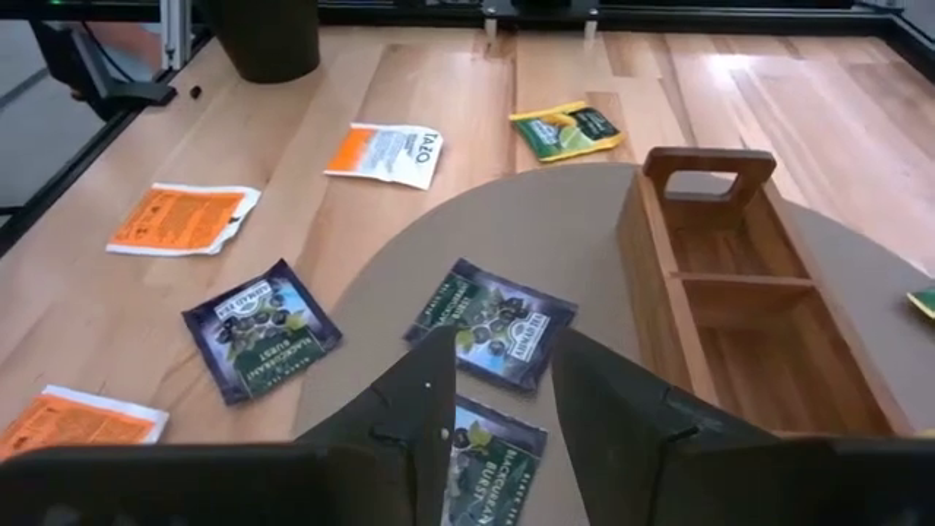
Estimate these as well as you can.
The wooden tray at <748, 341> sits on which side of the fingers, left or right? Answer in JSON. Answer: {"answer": "right"}
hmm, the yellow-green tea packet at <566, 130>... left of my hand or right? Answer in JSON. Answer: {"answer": "right"}
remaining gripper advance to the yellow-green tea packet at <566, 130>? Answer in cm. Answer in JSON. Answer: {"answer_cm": 30.0}
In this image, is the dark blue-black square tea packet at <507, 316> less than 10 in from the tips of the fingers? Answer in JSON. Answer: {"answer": true}
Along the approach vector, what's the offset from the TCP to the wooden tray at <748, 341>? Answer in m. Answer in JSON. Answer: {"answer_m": 0.124}
